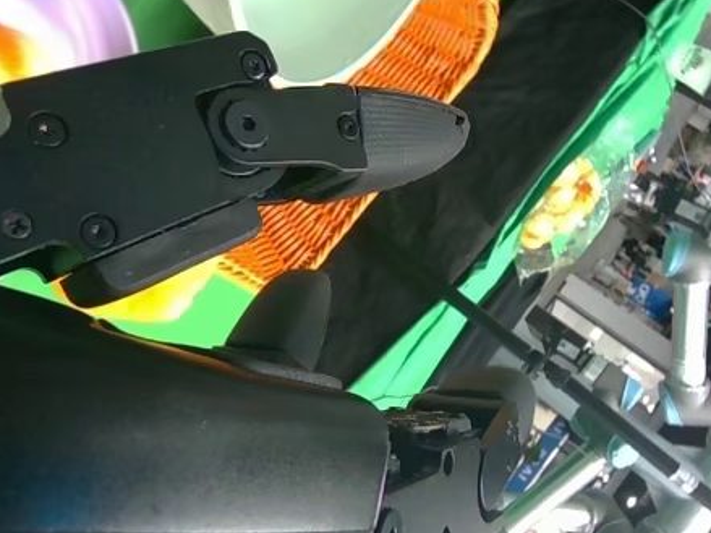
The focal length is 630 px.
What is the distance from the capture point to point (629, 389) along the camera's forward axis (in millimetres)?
1425

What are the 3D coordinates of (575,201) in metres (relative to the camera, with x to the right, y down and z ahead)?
(0.354, -0.104, 0.987)

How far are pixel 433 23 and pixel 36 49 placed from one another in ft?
1.02

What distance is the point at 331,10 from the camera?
326 millimetres

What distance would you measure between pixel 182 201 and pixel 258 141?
0.01 metres

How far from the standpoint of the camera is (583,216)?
100.4 centimetres

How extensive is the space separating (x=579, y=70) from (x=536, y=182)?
0.20 m

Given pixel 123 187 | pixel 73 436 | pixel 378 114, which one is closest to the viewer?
pixel 73 436

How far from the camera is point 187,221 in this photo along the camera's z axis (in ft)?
0.26

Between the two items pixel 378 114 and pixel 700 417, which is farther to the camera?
pixel 700 417

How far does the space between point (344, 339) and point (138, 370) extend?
878 mm

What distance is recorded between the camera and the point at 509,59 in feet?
3.27

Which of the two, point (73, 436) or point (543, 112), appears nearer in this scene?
point (73, 436)

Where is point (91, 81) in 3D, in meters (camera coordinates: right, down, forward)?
(-0.030, -0.021, 0.072)

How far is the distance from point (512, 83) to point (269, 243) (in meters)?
0.65

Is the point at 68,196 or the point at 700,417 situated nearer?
the point at 68,196

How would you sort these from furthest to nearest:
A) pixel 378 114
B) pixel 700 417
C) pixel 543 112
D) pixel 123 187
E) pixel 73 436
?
pixel 700 417
pixel 543 112
pixel 378 114
pixel 123 187
pixel 73 436

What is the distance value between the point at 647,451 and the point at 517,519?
66.9cm

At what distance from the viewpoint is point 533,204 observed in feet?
3.16

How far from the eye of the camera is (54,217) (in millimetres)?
69

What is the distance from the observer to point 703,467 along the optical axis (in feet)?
5.10

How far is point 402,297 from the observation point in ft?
3.07

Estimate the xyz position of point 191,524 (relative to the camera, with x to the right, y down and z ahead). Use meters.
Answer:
(-0.015, 0.024, 0.059)
